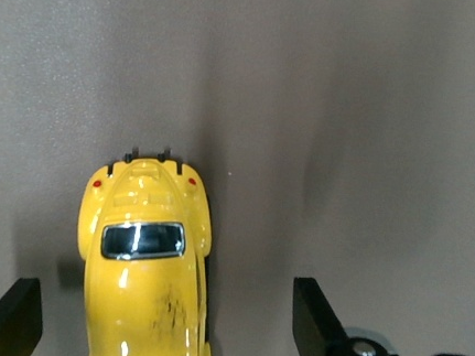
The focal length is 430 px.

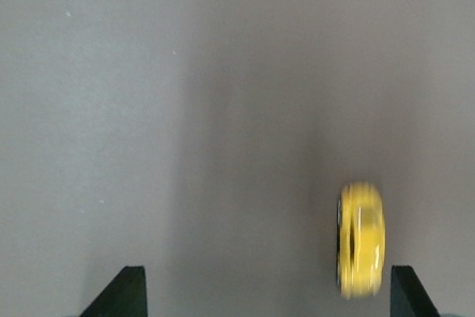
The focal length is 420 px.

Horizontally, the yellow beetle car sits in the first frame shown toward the left.
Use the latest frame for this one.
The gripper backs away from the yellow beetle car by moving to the left.
